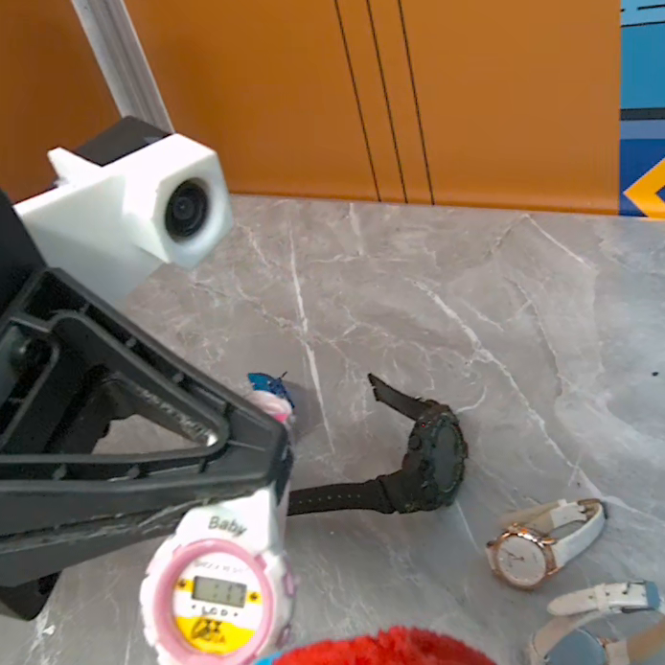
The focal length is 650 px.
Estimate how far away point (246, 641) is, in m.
0.145
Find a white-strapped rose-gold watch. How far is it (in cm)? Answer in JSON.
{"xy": [532, 553], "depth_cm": 33.3}
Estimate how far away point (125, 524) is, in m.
0.149
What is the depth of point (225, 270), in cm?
69.5
